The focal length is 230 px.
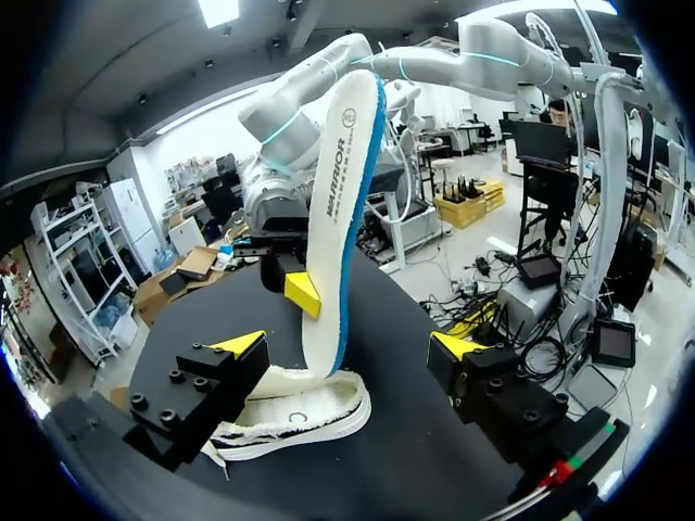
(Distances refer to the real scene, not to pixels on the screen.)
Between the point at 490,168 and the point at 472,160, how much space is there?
39.78 inches

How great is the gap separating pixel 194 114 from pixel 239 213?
369.6 cm

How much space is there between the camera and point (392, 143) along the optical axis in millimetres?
1813

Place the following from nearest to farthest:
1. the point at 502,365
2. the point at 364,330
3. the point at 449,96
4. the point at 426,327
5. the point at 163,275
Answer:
the point at 502,365, the point at 426,327, the point at 364,330, the point at 163,275, the point at 449,96

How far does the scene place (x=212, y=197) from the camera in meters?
2.784

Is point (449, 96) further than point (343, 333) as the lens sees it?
Yes

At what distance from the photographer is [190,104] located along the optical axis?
278.0cm

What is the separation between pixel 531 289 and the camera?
0.779m

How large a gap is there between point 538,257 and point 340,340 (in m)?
1.209

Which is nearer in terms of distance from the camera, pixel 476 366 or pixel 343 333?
pixel 476 366

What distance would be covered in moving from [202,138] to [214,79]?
1.223 m

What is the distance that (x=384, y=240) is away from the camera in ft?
6.275

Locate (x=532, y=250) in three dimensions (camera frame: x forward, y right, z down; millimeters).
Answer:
(1449, 1504, -36)

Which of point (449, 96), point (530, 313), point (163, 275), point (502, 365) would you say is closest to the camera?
point (502, 365)

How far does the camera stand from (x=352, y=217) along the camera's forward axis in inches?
4.91

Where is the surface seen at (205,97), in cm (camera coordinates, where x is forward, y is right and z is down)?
(284.5, -264.8, -290.1)

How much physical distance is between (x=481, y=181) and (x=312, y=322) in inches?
106.35

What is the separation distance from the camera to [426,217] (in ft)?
5.824

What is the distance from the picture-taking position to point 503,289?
2.804ft

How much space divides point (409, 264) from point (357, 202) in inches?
66.97

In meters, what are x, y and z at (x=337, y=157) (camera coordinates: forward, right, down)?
(0.134, -0.008, -0.060)

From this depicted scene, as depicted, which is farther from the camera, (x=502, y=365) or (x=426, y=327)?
(x=426, y=327)

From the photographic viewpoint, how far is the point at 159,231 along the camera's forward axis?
10.249ft
